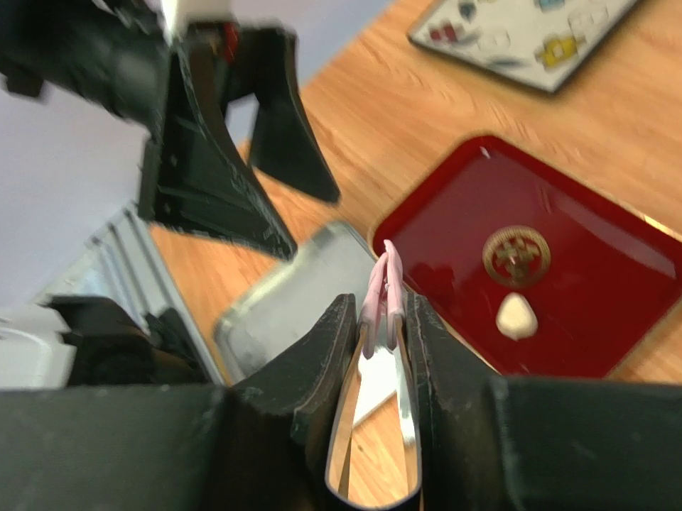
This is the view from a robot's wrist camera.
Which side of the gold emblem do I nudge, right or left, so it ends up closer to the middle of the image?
right
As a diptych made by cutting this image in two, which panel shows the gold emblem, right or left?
right
